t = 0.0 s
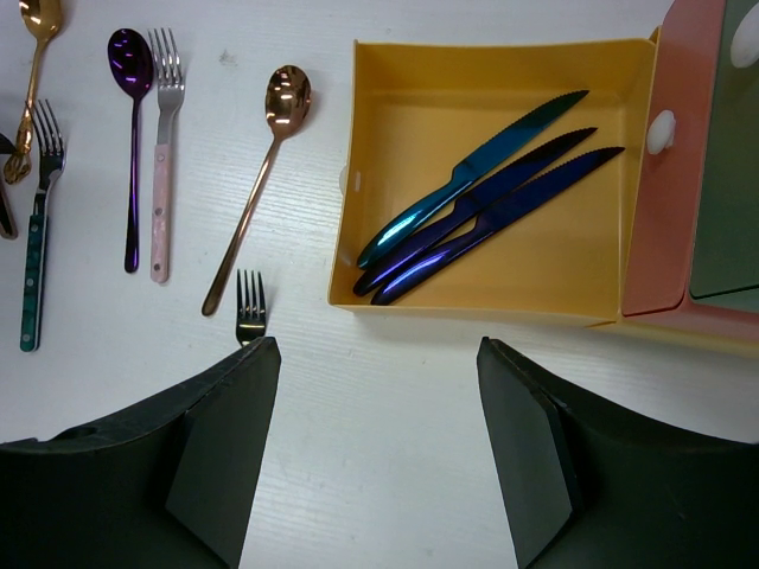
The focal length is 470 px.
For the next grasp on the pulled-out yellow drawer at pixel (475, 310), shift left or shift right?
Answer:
right
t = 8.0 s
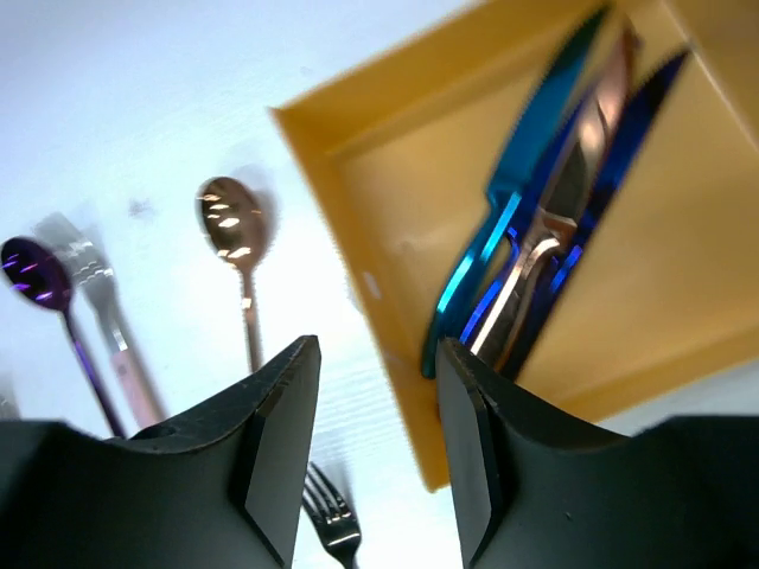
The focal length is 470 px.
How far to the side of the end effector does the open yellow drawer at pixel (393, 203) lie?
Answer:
right by 9 mm
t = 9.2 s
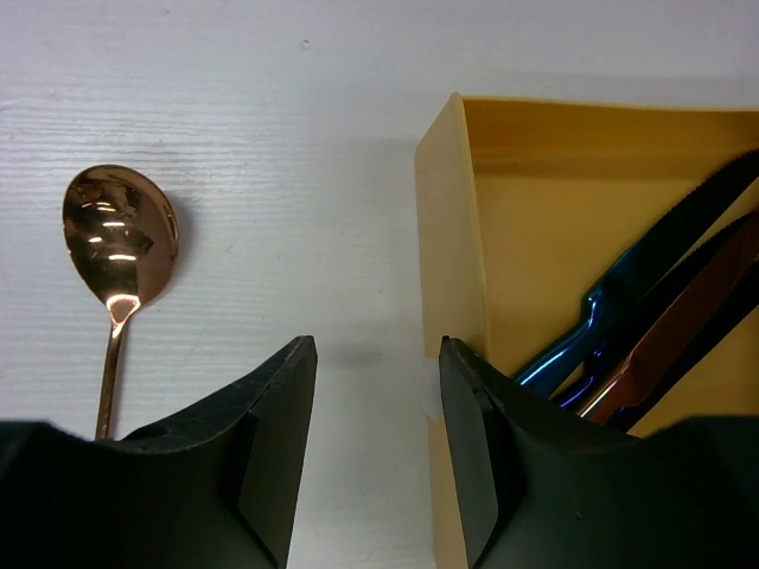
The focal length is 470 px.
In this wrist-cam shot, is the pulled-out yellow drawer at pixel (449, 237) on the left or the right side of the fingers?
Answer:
right
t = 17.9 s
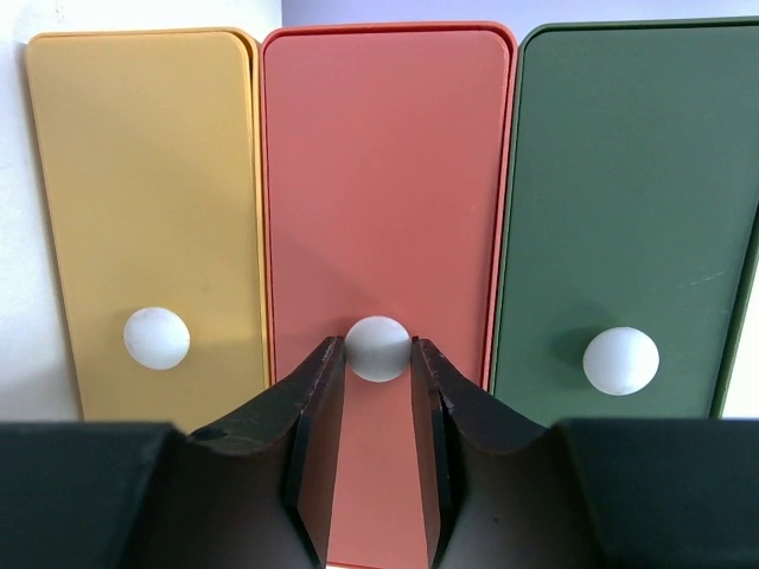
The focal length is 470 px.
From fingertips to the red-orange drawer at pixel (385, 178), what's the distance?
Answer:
53 mm
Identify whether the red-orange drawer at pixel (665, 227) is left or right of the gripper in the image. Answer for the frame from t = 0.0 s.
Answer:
right
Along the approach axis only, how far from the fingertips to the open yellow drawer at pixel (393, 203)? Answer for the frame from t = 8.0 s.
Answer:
124 mm
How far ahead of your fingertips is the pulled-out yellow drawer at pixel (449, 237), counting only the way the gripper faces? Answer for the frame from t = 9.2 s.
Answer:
38 mm
